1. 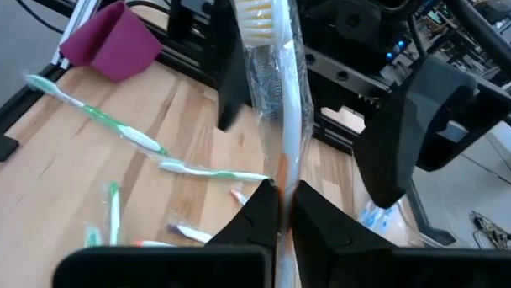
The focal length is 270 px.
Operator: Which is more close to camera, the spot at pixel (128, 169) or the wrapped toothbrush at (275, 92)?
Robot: the wrapped toothbrush at (275, 92)
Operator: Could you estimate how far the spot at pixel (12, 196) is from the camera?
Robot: 0.265 m
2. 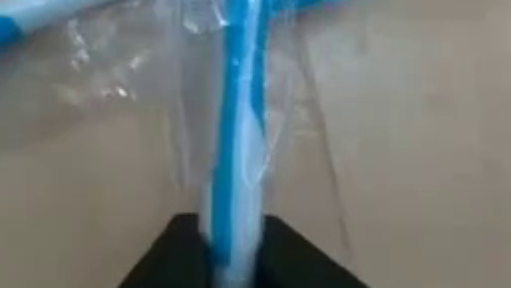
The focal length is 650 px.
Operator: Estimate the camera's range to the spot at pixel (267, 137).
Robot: 0.118 m
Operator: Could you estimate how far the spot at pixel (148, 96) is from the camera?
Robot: 0.114 m
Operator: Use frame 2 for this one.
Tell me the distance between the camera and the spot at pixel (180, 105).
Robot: 0.115 m
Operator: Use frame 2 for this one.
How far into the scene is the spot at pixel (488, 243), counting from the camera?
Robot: 0.126 m
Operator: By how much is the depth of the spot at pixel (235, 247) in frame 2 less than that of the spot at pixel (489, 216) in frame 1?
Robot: 2.966 m
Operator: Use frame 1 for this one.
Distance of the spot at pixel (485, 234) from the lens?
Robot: 2.724 m
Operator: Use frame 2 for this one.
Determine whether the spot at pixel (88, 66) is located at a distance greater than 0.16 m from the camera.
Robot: no
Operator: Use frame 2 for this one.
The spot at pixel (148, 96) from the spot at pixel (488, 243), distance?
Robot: 0.068 m
